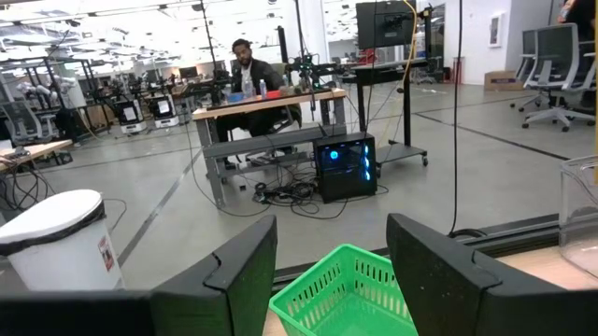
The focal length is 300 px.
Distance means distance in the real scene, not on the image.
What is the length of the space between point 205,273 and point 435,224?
2.09 metres

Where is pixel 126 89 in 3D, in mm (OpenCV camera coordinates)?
(-3332, -1558, 5722)

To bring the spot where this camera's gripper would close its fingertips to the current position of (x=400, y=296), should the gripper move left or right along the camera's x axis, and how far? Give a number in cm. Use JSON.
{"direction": "right", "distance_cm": 8.5}

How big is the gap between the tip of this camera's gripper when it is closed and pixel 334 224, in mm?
2042

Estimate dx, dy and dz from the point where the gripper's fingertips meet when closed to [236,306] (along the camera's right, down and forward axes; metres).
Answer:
(-0.024, 0.010, -0.046)

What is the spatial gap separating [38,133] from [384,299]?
22.029ft

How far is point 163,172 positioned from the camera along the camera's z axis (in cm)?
371.8

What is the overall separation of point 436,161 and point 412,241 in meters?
3.13

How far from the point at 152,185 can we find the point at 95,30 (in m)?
3.85

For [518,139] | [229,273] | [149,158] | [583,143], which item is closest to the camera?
[229,273]

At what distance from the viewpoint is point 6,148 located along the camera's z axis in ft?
6.65

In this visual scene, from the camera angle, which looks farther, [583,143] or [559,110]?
[559,110]

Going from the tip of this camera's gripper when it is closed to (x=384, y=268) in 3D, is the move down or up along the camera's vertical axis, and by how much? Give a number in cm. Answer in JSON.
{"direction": "down", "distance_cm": 7.6}

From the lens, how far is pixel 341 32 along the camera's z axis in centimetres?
474.3

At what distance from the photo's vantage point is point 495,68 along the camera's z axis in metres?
5.02

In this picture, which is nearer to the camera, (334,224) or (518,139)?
(334,224)

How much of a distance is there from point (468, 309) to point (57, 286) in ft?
5.43

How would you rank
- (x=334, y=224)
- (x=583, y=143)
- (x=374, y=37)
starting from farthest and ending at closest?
1. (x=583, y=143)
2. (x=374, y=37)
3. (x=334, y=224)

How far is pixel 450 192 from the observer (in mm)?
2295

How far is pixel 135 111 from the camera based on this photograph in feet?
19.08

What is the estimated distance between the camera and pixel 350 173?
2.42 metres

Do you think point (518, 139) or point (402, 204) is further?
point (518, 139)

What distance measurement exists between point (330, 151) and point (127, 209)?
6.418 feet

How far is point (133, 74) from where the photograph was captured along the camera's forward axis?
19.058ft

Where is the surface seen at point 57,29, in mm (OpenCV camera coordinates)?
(-4105, -2382, 5038)

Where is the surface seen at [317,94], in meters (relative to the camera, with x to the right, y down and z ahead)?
(0.118, -0.573, 2.277)

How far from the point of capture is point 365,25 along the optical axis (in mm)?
2325
